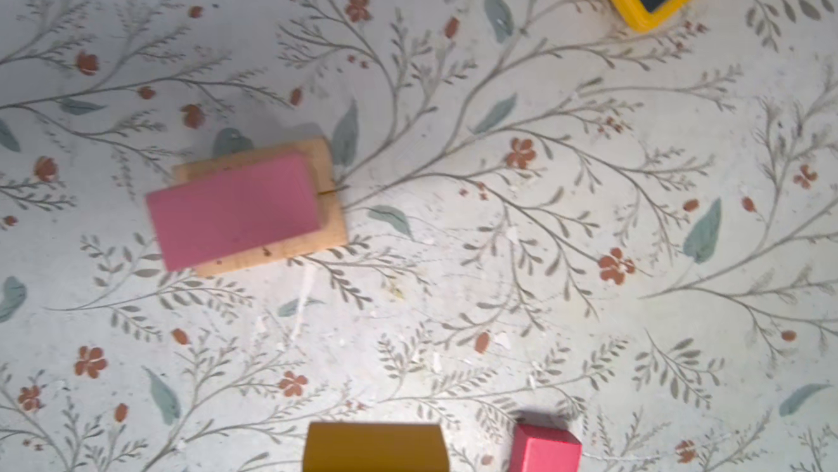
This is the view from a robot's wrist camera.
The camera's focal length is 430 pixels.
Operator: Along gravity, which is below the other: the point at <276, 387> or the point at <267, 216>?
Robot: point at <276, 387>
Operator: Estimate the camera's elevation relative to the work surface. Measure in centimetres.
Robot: 22.1
